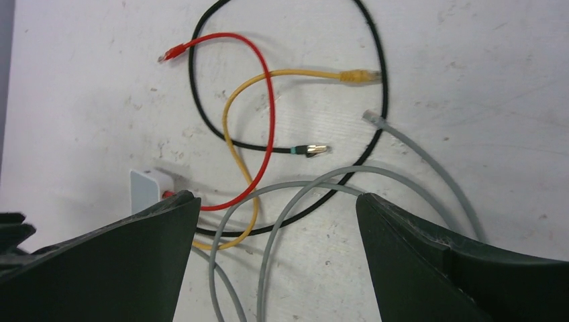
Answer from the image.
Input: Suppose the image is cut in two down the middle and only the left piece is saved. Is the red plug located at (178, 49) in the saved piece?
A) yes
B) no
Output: A) yes
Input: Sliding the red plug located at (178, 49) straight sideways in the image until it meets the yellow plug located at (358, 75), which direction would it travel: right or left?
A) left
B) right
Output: B) right
